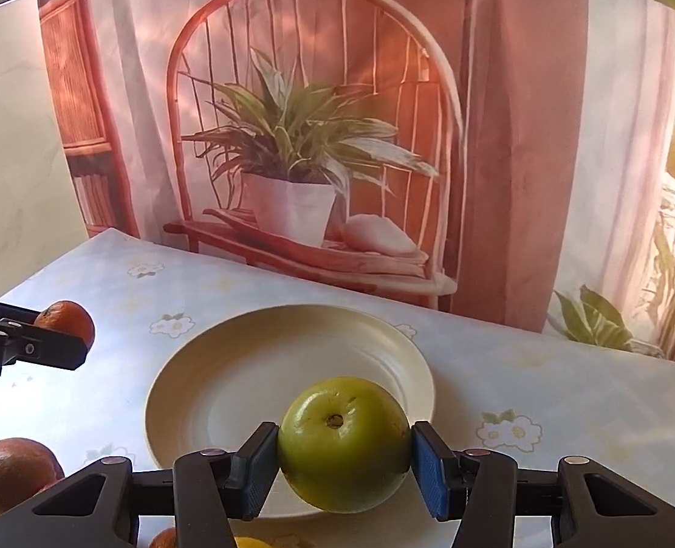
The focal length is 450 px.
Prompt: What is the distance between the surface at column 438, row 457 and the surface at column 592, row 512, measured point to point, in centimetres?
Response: 4 cm

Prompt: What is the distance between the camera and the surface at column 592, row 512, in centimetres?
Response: 6 cm

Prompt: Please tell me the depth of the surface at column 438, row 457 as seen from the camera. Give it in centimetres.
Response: 10 cm

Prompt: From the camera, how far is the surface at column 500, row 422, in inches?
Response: 11 in

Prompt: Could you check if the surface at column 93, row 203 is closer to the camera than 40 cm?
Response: no

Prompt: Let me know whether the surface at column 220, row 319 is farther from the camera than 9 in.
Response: yes

